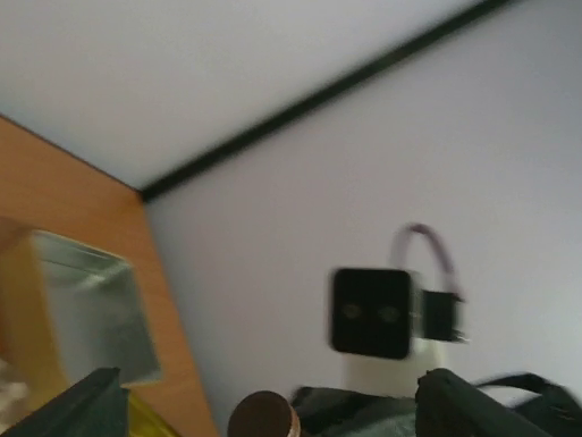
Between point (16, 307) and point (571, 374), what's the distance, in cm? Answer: That's roughly 77.9 cm.
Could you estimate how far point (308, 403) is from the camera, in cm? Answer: About 16.5 cm from the camera.
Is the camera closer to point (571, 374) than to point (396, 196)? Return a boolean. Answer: true
